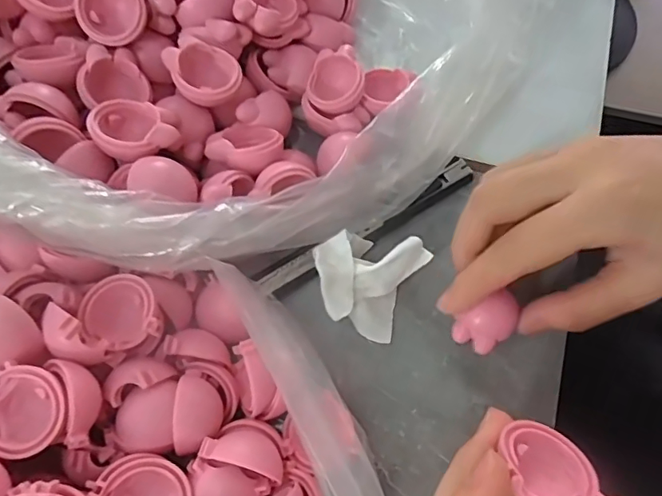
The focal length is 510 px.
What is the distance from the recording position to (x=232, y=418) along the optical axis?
0.20m

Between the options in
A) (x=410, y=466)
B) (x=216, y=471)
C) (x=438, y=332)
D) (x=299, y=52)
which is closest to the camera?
(x=216, y=471)

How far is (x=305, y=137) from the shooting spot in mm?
273

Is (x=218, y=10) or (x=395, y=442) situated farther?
(x=218, y=10)

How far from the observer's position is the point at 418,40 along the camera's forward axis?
294 millimetres

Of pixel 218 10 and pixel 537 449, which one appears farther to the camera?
pixel 218 10

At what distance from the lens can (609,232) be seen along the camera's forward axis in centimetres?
18.2

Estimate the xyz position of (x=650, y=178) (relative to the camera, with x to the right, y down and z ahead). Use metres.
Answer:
(0.120, -0.026, 0.183)

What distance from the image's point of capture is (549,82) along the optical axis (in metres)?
0.28

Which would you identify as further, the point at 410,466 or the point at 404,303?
the point at 404,303

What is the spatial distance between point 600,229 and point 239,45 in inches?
7.21

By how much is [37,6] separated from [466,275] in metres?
0.22

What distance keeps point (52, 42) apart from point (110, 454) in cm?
18.5

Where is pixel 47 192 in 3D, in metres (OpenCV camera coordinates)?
(-0.102, -0.020, 0.194)

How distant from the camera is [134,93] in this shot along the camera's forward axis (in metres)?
0.25

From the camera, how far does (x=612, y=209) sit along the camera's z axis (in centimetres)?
18.0

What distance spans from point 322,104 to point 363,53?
60 mm

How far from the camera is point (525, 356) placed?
0.746 ft

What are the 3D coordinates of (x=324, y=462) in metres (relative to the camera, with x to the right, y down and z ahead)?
(-0.002, 0.079, 0.183)

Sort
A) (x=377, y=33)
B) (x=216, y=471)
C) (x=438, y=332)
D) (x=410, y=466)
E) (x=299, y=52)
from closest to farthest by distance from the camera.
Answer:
(x=216, y=471), (x=410, y=466), (x=438, y=332), (x=299, y=52), (x=377, y=33)

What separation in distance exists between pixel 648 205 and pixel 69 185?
213mm

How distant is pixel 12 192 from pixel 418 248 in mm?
159

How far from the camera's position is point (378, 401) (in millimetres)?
221
